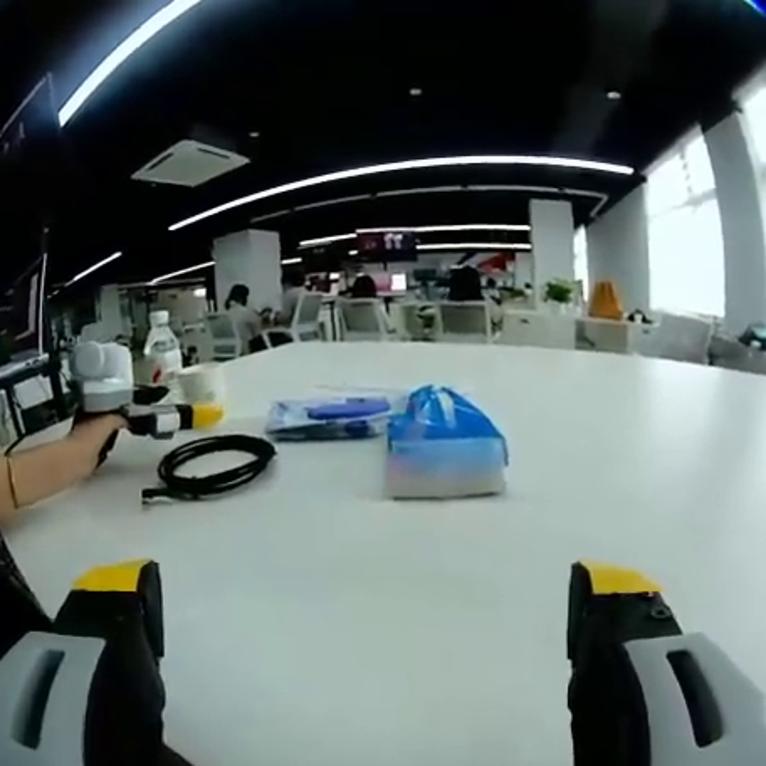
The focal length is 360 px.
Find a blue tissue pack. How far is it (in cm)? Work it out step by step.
Position in the image: (447, 449)
Endpoints: (388, 442), (506, 442)
Span in the image = 506 - 388 = 118 px
Real span ~ 10.2 cm
Depth = focal length * real span / span in the image = 360 * 10.2 / 118 = 31.1 cm
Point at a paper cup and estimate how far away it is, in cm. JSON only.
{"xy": [200, 382], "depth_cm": 48.1}
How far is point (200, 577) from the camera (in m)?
0.208
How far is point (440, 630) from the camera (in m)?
0.163
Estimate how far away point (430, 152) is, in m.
3.402
